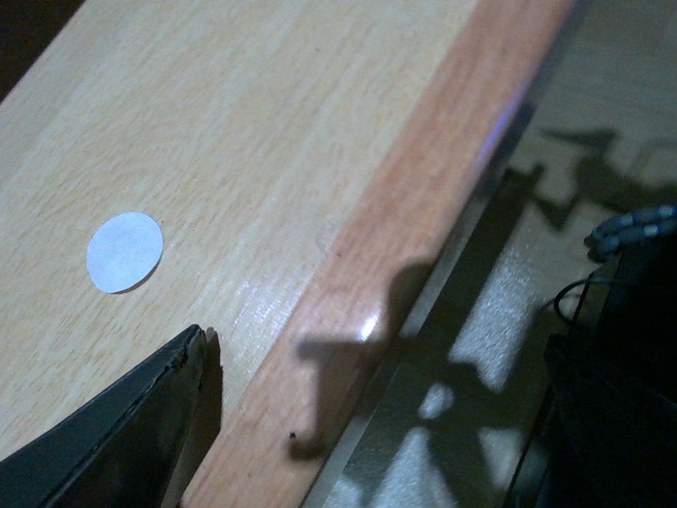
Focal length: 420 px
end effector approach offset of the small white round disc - 3.0 cm.
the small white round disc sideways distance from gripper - Left by 7.1 cm.
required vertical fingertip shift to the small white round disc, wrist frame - Up by 1.1 cm.
